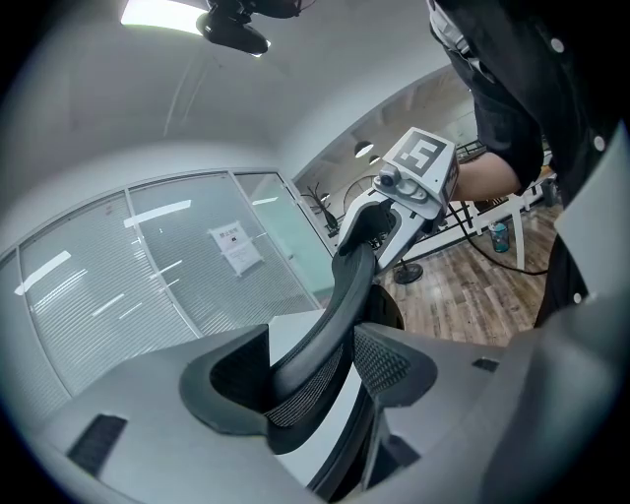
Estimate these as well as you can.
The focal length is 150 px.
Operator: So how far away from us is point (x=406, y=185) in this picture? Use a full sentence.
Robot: Point (x=406, y=185) appears at a camera distance of 0.17 meters.
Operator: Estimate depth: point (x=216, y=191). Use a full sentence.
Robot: Seen from the camera, point (x=216, y=191) lies at a depth of 1.32 meters.
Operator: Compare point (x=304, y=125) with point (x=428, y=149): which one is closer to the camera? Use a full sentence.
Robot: When point (x=304, y=125) and point (x=428, y=149) are compared by distance to the camera, the closer is point (x=428, y=149).
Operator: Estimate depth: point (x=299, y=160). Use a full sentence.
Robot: In this image, the depth of point (x=299, y=160) is roughly 2.19 meters.
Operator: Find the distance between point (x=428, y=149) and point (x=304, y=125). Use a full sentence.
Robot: distance from point (x=428, y=149) to point (x=304, y=125) is roughly 2.56 meters
